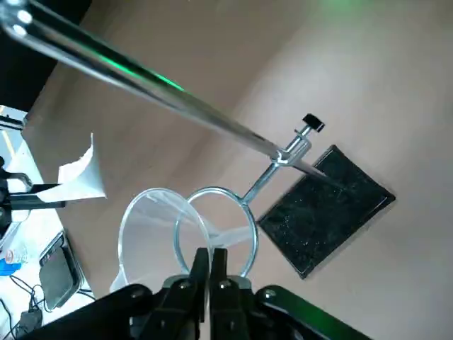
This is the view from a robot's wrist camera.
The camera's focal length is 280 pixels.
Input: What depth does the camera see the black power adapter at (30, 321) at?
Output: approx. 863 millimetres
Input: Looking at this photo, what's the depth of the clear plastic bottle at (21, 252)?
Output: approx. 970 millimetres
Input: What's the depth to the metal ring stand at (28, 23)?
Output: approx. 58 millimetres
